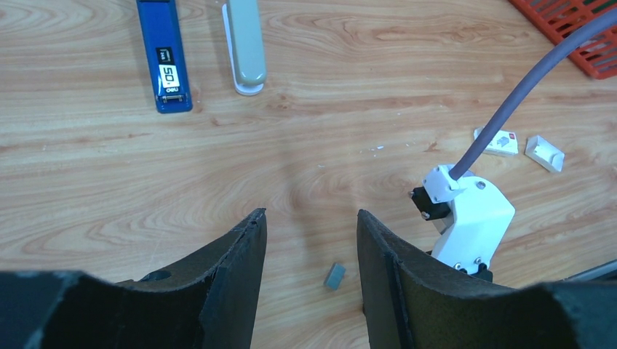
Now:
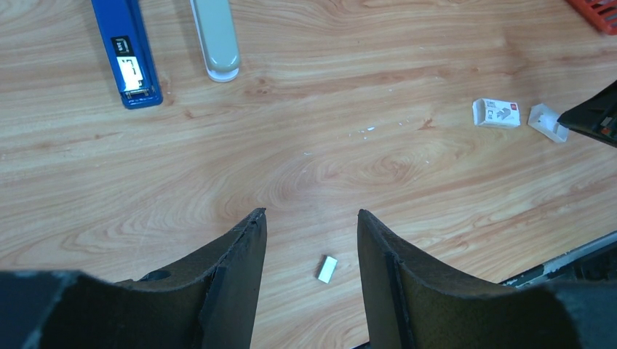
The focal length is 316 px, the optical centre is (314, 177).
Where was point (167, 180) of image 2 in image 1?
[190, 181]
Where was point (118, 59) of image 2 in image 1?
[160, 66]
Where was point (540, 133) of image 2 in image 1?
[537, 163]
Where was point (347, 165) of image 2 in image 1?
[357, 179]
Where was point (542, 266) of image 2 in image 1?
hidden
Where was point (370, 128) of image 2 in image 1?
[380, 147]
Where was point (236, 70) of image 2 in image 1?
[261, 85]
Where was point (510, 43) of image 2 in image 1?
[507, 80]
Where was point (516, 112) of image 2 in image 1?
[514, 141]
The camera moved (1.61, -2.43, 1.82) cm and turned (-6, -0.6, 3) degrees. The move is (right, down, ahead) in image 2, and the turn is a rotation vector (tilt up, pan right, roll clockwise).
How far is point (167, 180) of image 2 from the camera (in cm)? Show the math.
Match in image 1: (190, 181)
Lens distortion: small
With the camera's turn undone = (190, 181) rotated by (6, 0.6, -3) degrees = (193, 154)
Parallax in x = 193 - 167 = 26 px
Pixels from centre = 193 - 314 = -121 px
Depth = (focal length * move right - pixels from centre * move ahead) / parallax = (316 * 1.61 - (-121) * 1.82) / 26 = (508.76 - (-220.22)) / 26 = 728.98 / 26 = 28.0 cm
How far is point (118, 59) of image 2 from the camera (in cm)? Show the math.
Match in image 1: (160, 66)
Lens distortion: small
With the camera's turn undone = (160, 66) rotated by (6, 0.6, -3) degrees = (151, 37)
Parallax in x = 151 - 118 = 33 px
Pixels from centre = 151 - 314 = -163 px
Depth = (focal length * move right - pixels from centre * move ahead) / parallax = (316 * 1.61 - (-163) * 1.82) / 33 = (508.76 - (-296.66)) / 33 = 805.42 / 33 = 24.4 cm
